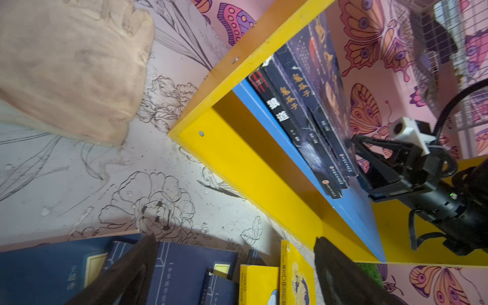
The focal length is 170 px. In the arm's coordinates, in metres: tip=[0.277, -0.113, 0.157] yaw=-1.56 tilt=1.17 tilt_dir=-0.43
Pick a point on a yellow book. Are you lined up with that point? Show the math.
Yellow book: pixel (297, 281)
Going straight down, the gripper lands at: (134, 251)
Error right in the picture ≈ 0.269 m
Error up in the picture ≈ -0.044 m
Picture right, in the arm's axes = (cos(yaw), sin(yaw)) = (cos(-1.56), sin(-1.56)) = (0.011, -1.000)
Picture up, in the arm's axes = (-sin(yaw), cos(yaw)) = (1.000, 0.011)
Move = error right × picture right + error up × picture up = 0.269 × (0.011, -1.000) + (-0.044) × (1.000, 0.011) = (-0.041, -0.269) m
New position = tip + move = (0.277, -0.113) + (-0.041, -0.269) = (0.236, -0.382) m
Length of the move = √((-0.041)² + (-0.269)²) = 0.272 m
Lined up (within 0.02 m)? 0.272 ≥ 0.02, so no
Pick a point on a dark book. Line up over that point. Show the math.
Dark book: pixel (270, 95)
Going straight down, the gripper lands at: (134, 251)
Error right in the picture ≈ 0.043 m
Error up in the picture ≈ 0.131 m
Picture right, in the arm's axes = (cos(yaw), sin(yaw)) = (cos(-1.56), sin(-1.56)) = (0.011, -1.000)
Picture up, in the arm's axes = (-sin(yaw), cos(yaw)) = (1.000, 0.011)
Move = error right × picture right + error up × picture up = 0.043 × (0.011, -1.000) + 0.131 × (1.000, 0.011) = (0.131, -0.042) m
New position = tip + move = (0.277, -0.113) + (0.131, -0.042) = (0.408, -0.155) m
Length of the move = √(0.131² + (-0.042)²) = 0.138 m
Already lined up (within 0.02 m)? 0.138 ≥ 0.02, so no
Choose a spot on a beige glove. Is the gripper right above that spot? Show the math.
Beige glove: pixel (75, 47)
Going straight down, the gripper lands at: (134, 251)
Error right in the picture ≈ -0.121 m
Error up in the picture ≈ 0.195 m
Picture right, in the arm's axes = (cos(yaw), sin(yaw)) = (cos(-1.56), sin(-1.56)) = (0.011, -1.000)
Picture up, in the arm's axes = (-sin(yaw), cos(yaw)) = (1.000, 0.011)
Move = error right × picture right + error up × picture up = -0.121 × (0.011, -1.000) + 0.195 × (1.000, 0.011) = (0.194, 0.123) m
New position = tip + move = (0.277, -0.113) + (0.194, 0.123) = (0.471, 0.010) m
Length of the move = √(0.194² + 0.123²) = 0.230 m
Lined up (within 0.02 m)? 0.230 ≥ 0.02, so no
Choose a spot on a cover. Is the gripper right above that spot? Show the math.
Cover: pixel (300, 61)
Going straight down, the gripper lands at: (134, 251)
Error right in the picture ≈ 0.047 m
Error up in the picture ≈ 0.150 m
Picture right, in the arm's axes = (cos(yaw), sin(yaw)) = (cos(-1.56), sin(-1.56)) = (0.011, -1.000)
Picture up, in the arm's axes = (-sin(yaw), cos(yaw)) = (1.000, 0.011)
Move = error right × picture right + error up × picture up = 0.047 × (0.011, -1.000) + 0.150 × (1.000, 0.011) = (0.151, -0.045) m
New position = tip + move = (0.277, -0.113) + (0.151, -0.045) = (0.428, -0.158) m
Length of the move = √(0.151² + (-0.045)²) = 0.158 m
Lined up (within 0.02 m)? 0.158 ≥ 0.02, so no
